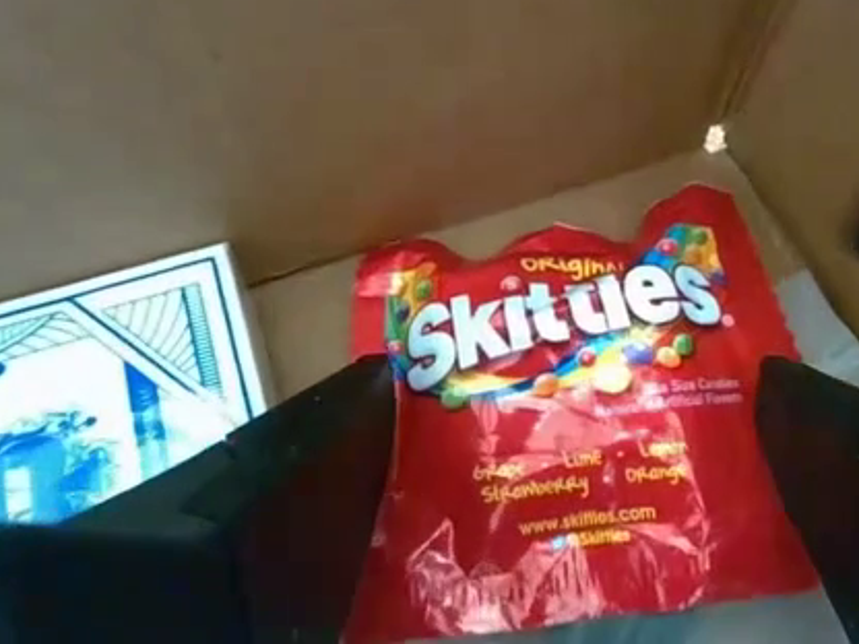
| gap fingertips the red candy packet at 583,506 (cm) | 1.9 |
